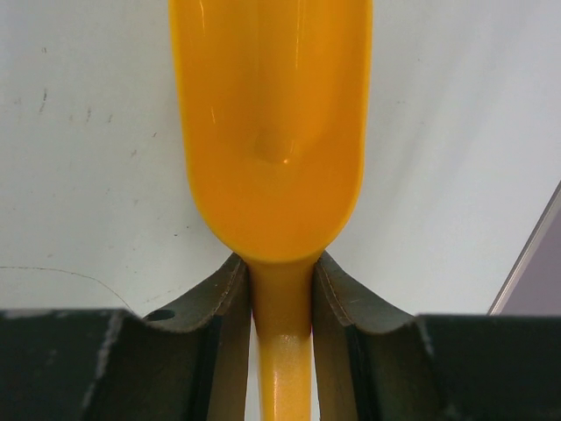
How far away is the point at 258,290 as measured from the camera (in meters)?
0.121

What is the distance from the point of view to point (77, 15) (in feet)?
0.396

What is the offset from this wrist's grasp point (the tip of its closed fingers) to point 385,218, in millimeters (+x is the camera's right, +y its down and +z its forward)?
(60, -11, 45)

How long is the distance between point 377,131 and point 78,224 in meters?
0.145

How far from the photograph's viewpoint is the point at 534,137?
8.28 inches

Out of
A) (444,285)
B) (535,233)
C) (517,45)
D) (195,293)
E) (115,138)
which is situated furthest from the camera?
(535,233)

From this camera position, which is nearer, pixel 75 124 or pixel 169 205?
pixel 75 124

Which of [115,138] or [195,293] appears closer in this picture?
[195,293]

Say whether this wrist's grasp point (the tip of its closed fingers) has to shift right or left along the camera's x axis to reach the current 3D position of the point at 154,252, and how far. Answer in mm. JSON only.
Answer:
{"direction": "left", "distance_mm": 58}

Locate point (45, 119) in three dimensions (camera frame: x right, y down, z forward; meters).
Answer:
(-0.089, -0.033, 0.128)

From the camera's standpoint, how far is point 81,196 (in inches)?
5.54

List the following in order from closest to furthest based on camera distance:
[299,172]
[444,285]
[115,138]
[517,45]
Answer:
1. [299,172]
2. [115,138]
3. [517,45]
4. [444,285]

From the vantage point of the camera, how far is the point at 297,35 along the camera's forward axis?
0.349 ft

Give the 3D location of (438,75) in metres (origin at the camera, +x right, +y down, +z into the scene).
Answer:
(0.081, -0.068, 0.174)

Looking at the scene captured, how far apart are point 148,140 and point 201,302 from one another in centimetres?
8.4

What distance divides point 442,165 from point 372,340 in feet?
0.570

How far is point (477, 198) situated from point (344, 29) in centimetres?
15.2

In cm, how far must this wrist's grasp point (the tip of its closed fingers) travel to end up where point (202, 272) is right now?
4.6

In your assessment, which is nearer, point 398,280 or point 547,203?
point 398,280

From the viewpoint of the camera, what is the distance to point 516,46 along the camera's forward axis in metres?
0.183

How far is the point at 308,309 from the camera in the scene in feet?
0.407

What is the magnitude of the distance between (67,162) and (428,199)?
18.3cm

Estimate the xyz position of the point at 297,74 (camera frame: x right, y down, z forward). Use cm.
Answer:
(0.5, -4.3, 10.9)

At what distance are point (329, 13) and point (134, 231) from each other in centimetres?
11.7

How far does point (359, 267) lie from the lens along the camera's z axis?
201mm

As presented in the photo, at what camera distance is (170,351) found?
0.046 meters

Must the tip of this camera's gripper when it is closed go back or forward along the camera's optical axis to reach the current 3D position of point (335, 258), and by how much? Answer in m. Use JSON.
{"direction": "forward", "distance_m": 0.043}
